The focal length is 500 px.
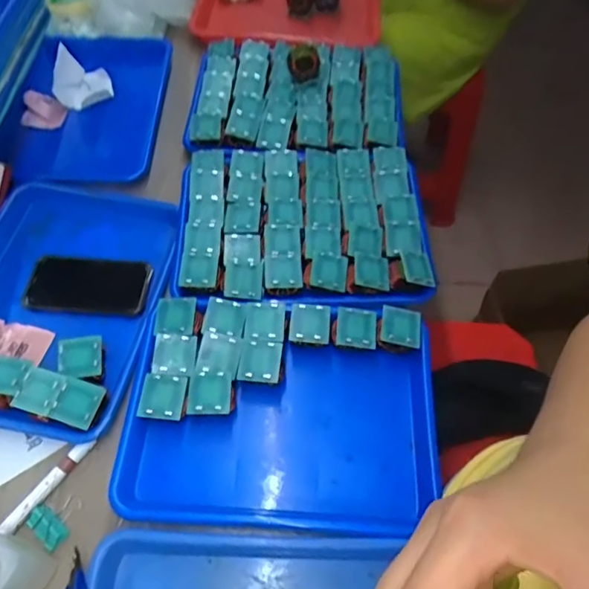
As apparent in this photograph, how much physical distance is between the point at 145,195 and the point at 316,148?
0.265m

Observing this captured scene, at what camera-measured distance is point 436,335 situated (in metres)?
0.864

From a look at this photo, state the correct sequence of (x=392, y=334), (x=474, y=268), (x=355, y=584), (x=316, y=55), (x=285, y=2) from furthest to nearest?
(x=474, y=268) > (x=285, y=2) > (x=316, y=55) > (x=392, y=334) > (x=355, y=584)

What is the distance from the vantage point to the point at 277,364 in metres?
0.548

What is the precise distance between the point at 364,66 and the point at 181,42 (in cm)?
36.4

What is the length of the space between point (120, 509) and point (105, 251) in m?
0.351

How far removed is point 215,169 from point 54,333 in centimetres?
30.5

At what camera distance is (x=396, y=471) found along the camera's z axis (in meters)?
0.534

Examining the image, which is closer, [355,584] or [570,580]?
[570,580]

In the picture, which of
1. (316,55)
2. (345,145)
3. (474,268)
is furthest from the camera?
(474,268)

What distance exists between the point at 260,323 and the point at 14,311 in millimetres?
320

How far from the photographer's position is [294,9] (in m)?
1.147

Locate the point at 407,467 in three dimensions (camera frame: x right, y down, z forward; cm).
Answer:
(12.1, 18.5, 53.6)

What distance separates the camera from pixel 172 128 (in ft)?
2.650

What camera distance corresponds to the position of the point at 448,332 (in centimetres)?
87.0

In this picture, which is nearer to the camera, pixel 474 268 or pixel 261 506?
pixel 261 506

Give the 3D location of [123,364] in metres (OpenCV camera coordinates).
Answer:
(-0.197, 0.080, 0.579)

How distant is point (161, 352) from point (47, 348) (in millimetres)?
161

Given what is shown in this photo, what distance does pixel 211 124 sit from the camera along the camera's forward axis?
773 mm

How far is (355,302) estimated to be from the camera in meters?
0.609

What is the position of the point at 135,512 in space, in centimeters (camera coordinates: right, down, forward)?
(-15.7, 21.5, 49.4)

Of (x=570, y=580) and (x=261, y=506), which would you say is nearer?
(x=570, y=580)

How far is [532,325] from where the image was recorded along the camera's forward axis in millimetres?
1295
